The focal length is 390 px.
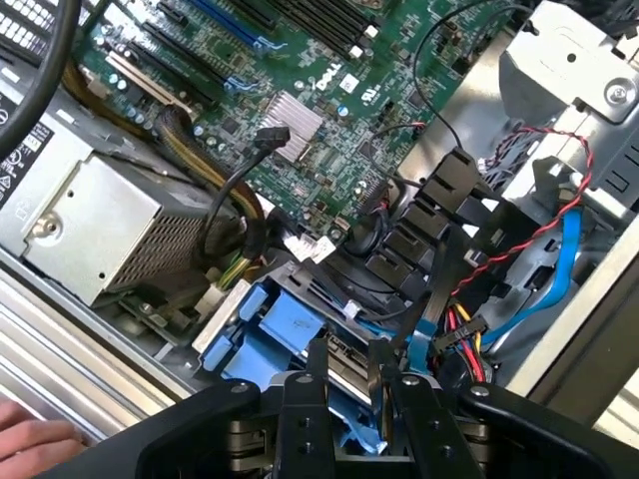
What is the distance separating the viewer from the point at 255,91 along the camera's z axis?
33.5cm

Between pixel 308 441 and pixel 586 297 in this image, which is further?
pixel 586 297

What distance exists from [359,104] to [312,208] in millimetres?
97

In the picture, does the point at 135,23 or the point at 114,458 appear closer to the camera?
the point at 114,458

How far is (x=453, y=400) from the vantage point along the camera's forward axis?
10.6 cm

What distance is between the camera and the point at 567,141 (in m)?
0.246

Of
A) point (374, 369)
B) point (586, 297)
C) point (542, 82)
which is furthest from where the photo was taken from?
point (542, 82)

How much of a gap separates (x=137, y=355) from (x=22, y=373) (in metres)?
0.276

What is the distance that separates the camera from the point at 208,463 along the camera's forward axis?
9.2 cm

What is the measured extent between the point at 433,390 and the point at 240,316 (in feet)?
0.422

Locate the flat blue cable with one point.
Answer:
(564,269)

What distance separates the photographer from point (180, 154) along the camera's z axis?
25.4cm

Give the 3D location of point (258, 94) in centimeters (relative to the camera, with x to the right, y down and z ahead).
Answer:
(-5.2, -12.8, 33.5)

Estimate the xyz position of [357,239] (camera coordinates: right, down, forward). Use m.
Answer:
(0.033, -0.003, 0.334)

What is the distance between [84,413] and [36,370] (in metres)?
0.062

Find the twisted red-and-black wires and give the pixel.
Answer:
[526,242]

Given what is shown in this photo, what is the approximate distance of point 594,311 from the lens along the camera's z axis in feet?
0.591

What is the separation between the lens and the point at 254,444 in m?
0.099

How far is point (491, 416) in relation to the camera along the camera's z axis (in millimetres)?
97
